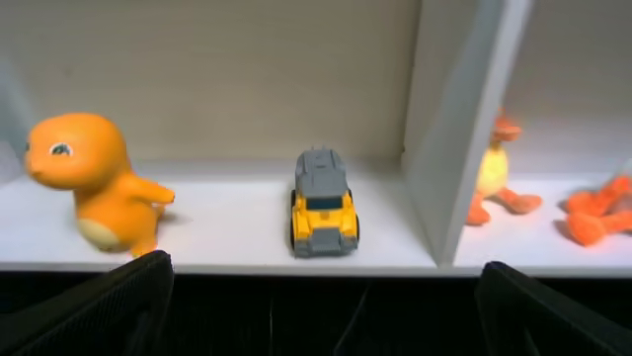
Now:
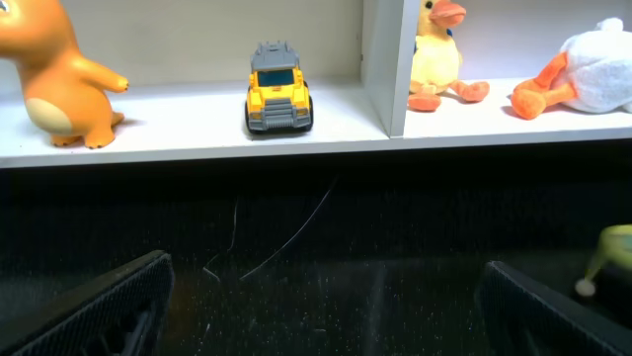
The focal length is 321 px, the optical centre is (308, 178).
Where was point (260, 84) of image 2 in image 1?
[307, 208]
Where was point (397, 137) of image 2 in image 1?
[446, 265]
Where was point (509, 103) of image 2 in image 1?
[561, 217]
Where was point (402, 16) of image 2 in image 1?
[464, 168]
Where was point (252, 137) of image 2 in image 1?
[295, 255]
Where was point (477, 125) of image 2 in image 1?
[530, 251]
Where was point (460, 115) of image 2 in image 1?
[510, 232]
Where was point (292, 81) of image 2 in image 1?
[341, 206]
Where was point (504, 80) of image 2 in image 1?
[554, 182]
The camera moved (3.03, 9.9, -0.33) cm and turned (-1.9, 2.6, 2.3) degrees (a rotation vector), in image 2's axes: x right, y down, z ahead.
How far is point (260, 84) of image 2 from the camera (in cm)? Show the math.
In image 1: (307, 208)
Lens distortion: small
Without the rotation = (307, 208) rotated by (1.9, -2.6, -2.3) degrees = (293, 198)
Disparity in y = 198 - 84 = 114 px
Pixels from centre = 198 - 178 = 20 px
Depth = (focal length · move down - pixels from centre · move ahead) / disparity = (321 · 9.9 - 20 · (-0.33)) / 114 = (3177.9 - (-6.6)) / 114 = 3184.5 / 114 = 27.9 cm
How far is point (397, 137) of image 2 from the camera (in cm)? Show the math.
In image 1: (446, 265)
Lens distortion: small
Without the rotation = (446, 265) rotated by (1.9, -2.6, -2.3) degrees = (431, 247)
Disparity in y = 247 - 137 = 110 px
Pixels from centre = 247 - 178 = 69 px
Depth = (focal length · move down - pixels from centre · move ahead) / disparity = (321 · 9.9 - 69 · (-0.33)) / 110 = (3177.9 - (-22.77)) / 110 = 3200.67 / 110 = 29.1 cm
